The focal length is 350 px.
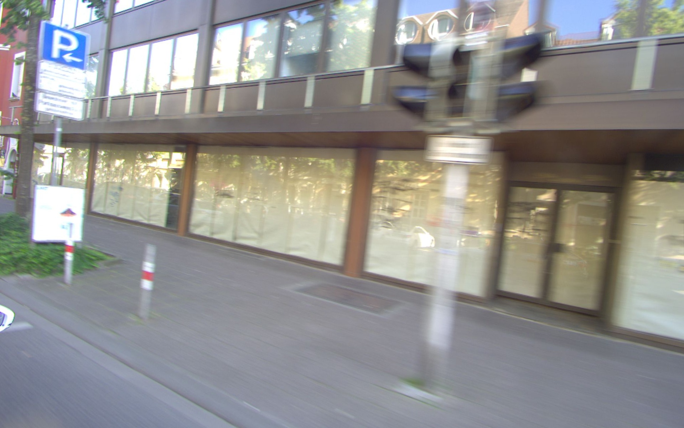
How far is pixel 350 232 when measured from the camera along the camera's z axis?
25.5 feet

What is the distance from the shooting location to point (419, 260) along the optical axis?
7.05 m

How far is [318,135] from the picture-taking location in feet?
23.8

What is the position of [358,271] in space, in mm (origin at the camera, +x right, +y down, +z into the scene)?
(333, 1005, 7670)

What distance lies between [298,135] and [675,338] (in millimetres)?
7120

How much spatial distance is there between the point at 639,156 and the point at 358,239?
195 inches

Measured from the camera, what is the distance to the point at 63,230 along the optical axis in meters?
5.84

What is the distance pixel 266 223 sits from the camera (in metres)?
9.12

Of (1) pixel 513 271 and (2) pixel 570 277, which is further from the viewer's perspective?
(1) pixel 513 271

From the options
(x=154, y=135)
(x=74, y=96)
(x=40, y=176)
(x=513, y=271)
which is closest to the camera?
(x=74, y=96)

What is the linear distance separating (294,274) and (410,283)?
2.35 m

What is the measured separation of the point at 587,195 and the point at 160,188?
11.6 meters

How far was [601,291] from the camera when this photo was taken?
629 cm

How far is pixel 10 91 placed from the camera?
1822cm

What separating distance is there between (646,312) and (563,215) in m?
2.04

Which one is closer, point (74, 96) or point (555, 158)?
point (74, 96)

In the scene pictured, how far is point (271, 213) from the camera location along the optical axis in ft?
29.8

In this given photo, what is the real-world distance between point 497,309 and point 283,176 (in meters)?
5.66

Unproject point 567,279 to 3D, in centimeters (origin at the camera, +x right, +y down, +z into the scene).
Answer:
(420, 102, 660)

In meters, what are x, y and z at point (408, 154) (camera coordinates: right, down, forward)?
(1.33, -1.37, 7.24)

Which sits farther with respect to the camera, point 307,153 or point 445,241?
point 307,153

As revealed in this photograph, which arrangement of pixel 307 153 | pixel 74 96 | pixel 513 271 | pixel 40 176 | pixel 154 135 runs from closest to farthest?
pixel 74 96 < pixel 513 271 < pixel 307 153 < pixel 154 135 < pixel 40 176

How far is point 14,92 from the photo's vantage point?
18.3 metres
